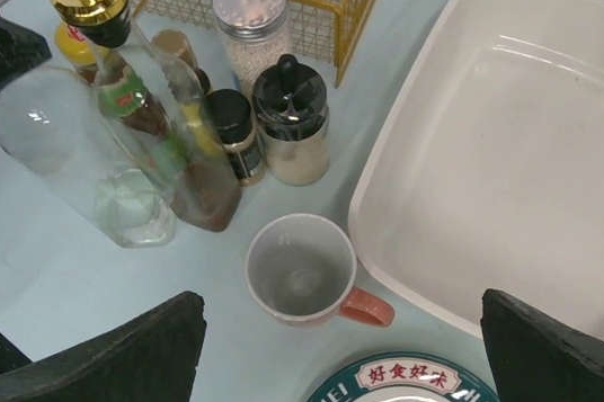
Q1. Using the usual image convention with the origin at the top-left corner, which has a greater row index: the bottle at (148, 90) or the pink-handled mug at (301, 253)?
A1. The pink-handled mug

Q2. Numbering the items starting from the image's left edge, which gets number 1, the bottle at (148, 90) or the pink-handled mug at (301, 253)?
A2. The bottle

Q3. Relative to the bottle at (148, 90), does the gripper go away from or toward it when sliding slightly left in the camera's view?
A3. Toward

